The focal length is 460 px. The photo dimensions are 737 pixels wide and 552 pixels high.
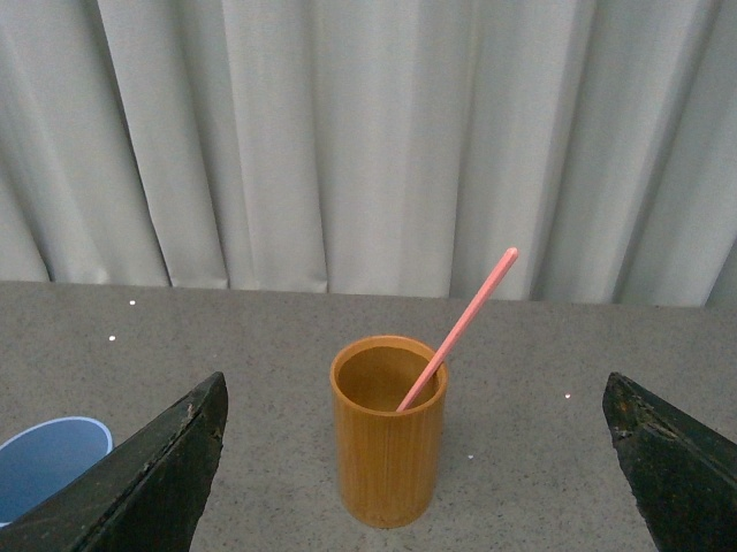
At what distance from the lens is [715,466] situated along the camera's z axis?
7.1 cm

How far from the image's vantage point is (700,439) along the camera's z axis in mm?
76

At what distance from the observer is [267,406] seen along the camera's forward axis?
46.1 cm

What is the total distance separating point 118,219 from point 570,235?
0.61m

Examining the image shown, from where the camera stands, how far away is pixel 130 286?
64.9cm

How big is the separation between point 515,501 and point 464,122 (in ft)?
1.34

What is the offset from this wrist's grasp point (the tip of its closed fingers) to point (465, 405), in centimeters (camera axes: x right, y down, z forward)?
(9.0, 10.3, 36.4)

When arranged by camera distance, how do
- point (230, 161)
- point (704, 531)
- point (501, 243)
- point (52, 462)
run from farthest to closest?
point (501, 243) → point (230, 161) → point (52, 462) → point (704, 531)

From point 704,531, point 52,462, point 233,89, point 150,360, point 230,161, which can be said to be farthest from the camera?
point 230,161

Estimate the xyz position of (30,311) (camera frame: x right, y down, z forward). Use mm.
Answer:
(-446, 39, 599)

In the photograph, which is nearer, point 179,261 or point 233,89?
point 233,89

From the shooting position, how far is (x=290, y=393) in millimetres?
477

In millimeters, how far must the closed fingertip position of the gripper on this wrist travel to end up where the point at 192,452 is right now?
44

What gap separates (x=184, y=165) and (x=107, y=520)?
21.64 inches

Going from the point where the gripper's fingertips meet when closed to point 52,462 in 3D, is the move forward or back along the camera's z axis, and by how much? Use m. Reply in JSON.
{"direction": "forward", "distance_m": 0.196}

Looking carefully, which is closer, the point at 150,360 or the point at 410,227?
the point at 150,360

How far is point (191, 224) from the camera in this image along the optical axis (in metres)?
0.59

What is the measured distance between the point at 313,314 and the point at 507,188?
29.2 centimetres

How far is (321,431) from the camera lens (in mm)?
435

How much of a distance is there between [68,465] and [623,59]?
2.110 ft

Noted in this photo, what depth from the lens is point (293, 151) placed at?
1.747 feet

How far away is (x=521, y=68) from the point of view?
500 mm

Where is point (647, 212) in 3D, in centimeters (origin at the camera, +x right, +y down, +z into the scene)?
(36.8, -9.2, 60.0)

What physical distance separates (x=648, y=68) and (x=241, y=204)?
500 mm

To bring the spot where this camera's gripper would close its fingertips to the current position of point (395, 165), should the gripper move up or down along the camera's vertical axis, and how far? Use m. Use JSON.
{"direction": "up", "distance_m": 0.161}

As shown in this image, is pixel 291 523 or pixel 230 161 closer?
pixel 291 523

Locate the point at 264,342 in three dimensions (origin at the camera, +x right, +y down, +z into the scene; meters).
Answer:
(-0.125, 0.072, 0.548)
